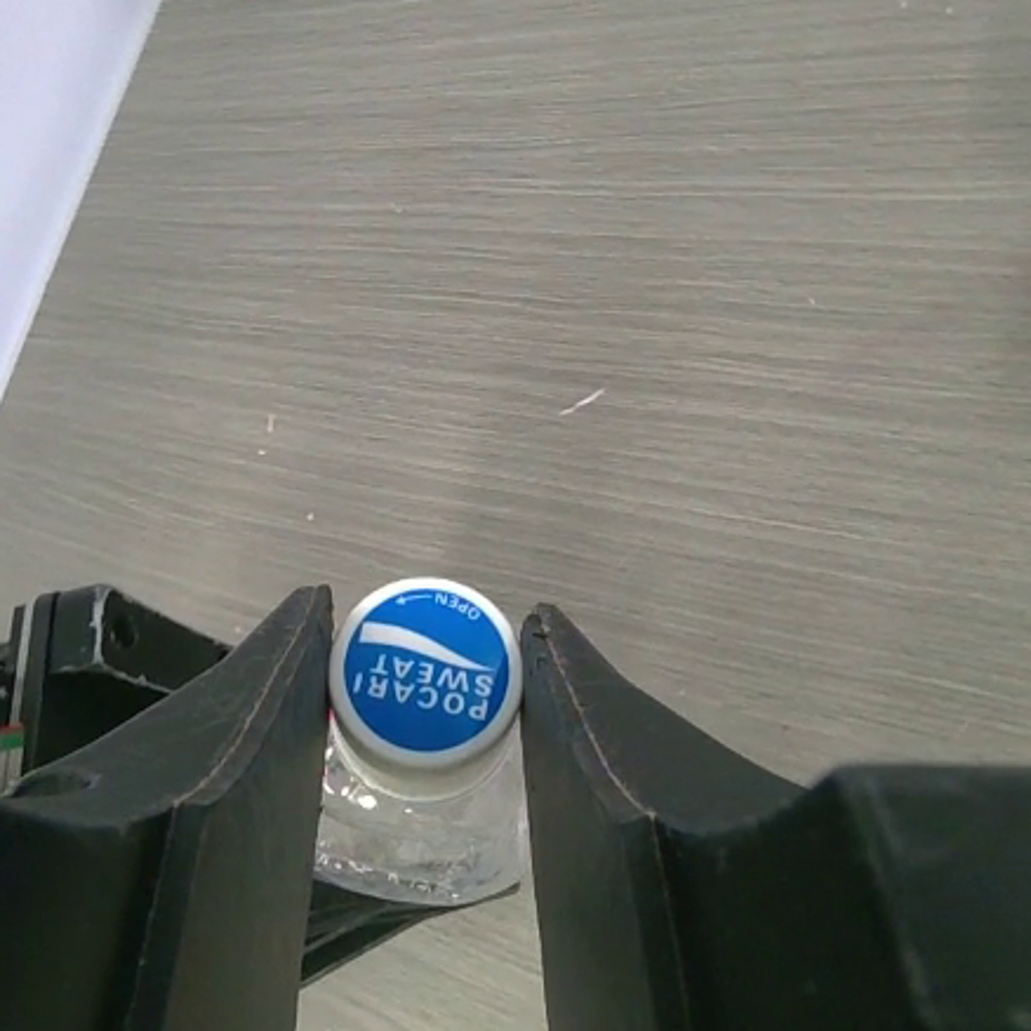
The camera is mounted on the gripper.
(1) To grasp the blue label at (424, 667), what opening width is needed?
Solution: 23 mm
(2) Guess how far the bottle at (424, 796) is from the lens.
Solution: 137 mm
